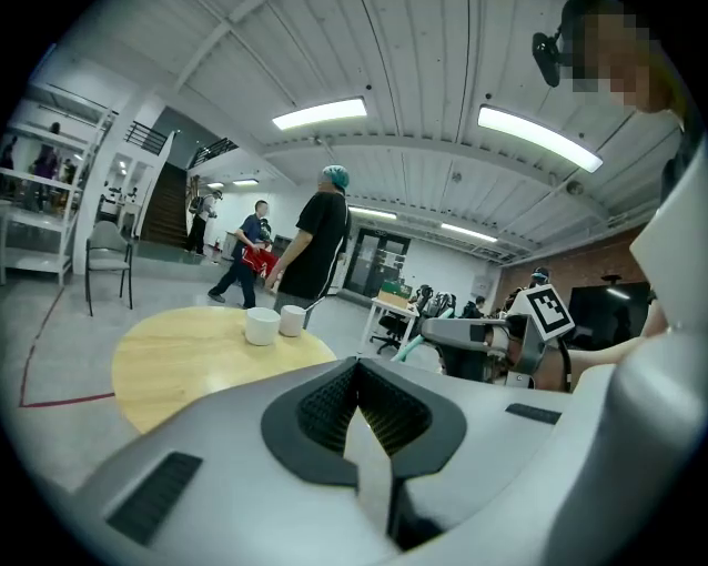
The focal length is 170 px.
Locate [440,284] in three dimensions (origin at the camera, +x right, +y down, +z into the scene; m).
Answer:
(2.646, 0.054, 4.831)

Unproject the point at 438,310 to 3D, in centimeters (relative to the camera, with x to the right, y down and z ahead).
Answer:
(189.2, 61.1, 348.6)

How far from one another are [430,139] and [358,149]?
1.050m

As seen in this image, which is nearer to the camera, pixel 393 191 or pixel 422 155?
pixel 422 155

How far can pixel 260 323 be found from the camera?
1.473 feet

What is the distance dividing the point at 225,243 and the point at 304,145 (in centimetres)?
365.3

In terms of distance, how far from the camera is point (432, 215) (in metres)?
3.729

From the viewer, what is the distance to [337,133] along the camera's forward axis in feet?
7.017

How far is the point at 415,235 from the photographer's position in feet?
16.124

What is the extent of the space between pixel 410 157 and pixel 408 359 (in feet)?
10.852

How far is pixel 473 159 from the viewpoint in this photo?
1553 mm

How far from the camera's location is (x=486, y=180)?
6.570 feet

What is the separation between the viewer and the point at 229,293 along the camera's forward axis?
2702mm

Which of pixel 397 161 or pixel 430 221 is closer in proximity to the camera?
pixel 397 161

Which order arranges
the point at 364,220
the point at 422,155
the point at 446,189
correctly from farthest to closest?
1. the point at 364,220
2. the point at 446,189
3. the point at 422,155

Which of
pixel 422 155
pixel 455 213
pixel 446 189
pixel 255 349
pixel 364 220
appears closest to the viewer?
pixel 255 349

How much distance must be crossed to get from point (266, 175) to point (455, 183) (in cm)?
498.9

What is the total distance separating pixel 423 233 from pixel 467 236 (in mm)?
1322

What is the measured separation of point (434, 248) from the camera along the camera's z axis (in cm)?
491.3

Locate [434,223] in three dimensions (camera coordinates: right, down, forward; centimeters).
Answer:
(226.1, -167.4, 430.7)

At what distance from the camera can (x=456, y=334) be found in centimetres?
18.1

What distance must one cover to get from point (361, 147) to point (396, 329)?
9.477ft
